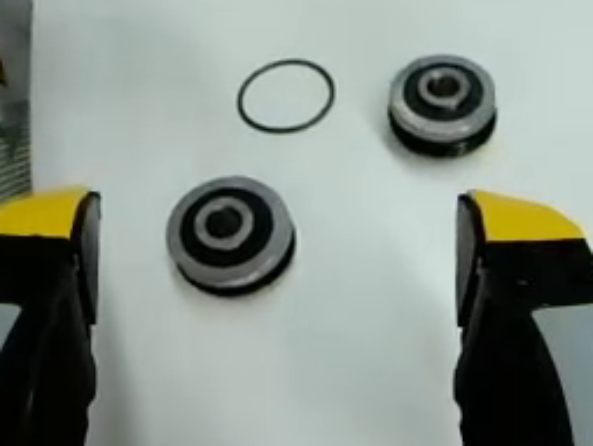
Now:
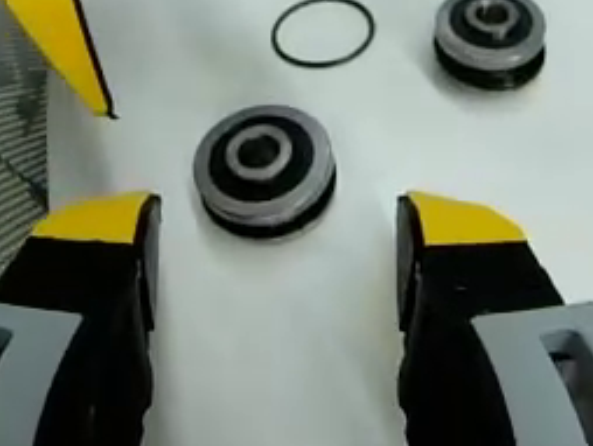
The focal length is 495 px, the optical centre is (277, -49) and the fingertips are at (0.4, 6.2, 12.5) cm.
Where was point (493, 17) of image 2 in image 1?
[445, 89]
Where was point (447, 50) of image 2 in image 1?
[401, 123]
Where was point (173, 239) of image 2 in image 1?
[151, 295]
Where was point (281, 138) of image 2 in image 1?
[243, 210]
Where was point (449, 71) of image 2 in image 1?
[403, 142]
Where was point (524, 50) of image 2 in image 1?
[474, 120]
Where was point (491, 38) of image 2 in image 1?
[442, 111]
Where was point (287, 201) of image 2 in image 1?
[251, 266]
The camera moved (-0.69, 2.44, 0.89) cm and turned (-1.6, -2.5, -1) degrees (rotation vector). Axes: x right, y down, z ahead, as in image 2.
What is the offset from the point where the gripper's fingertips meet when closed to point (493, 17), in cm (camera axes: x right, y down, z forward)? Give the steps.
In image 1: (445, 89)
Lens distortion: too large to triangulate
Depth by eye ~ 17.1 cm
Right of the camera ~ 8.1 cm
Down from the camera ~ 2.5 cm
From the fingertips = (right, down, depth) - fingertips = (8.1, 2.5, 17.1) - (0.4, 6.2, 12.5) = (7.7, -3.7, 4.6) cm
If I closed now, would that point be between the fingertips? no
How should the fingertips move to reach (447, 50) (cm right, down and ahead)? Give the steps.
In image 1: (401, 123)
Lens distortion: too large to triangulate
Depth by eye ~ 16.4 cm
Right of the camera ~ 5.9 cm
Down from the camera ~ 3.5 cm
From the fingertips = (right, down, depth) - fingertips = (5.9, 3.5, 16.4) - (0.4, 6.2, 12.5) = (5.5, -2.7, 3.9) cm
If I closed now, would that point be between the fingertips? no
